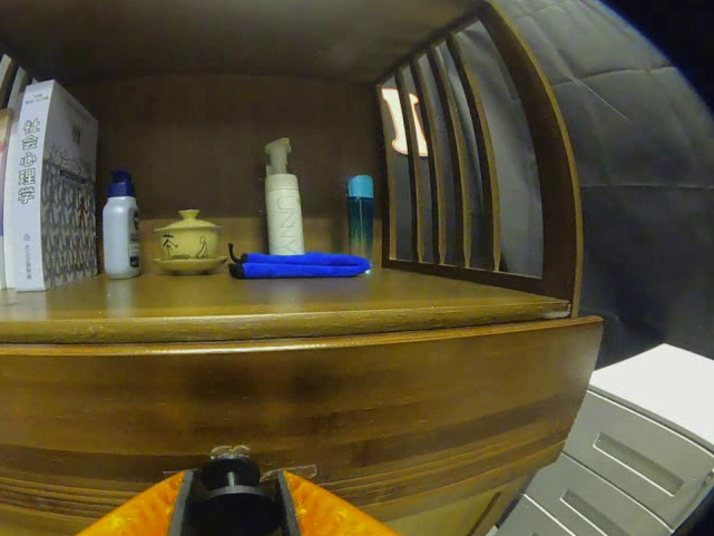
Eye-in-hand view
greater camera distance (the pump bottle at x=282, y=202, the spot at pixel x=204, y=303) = pump bottle at x=282, y=202
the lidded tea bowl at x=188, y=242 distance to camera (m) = 0.362
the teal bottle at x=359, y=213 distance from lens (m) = 0.471
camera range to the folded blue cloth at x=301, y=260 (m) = 0.372
